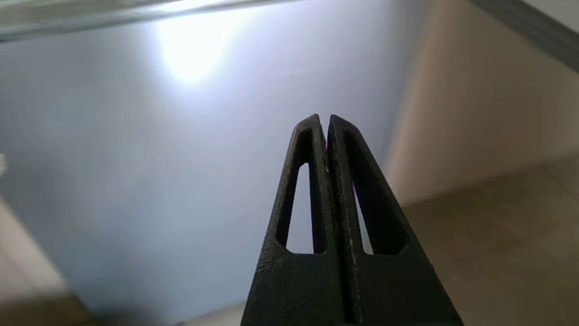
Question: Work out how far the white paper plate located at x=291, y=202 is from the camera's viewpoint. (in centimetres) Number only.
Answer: White paper plate not found

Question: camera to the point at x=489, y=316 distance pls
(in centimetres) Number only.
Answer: 104

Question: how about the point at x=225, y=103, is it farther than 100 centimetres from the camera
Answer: Nope

